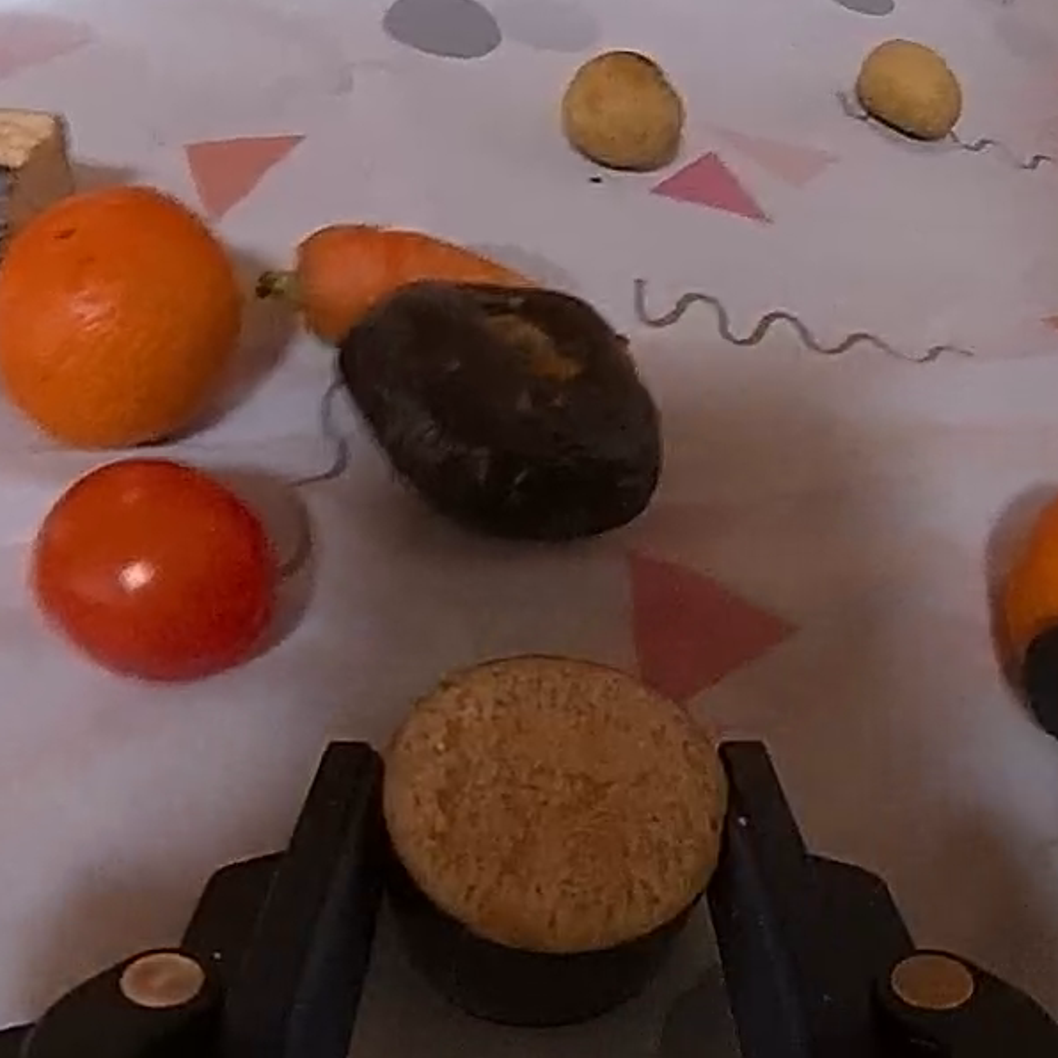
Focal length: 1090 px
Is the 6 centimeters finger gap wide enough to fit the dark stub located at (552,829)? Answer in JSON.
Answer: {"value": true}
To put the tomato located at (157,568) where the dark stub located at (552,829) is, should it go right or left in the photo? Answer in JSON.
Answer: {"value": "right"}
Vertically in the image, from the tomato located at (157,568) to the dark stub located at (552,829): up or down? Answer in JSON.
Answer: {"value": "down"}
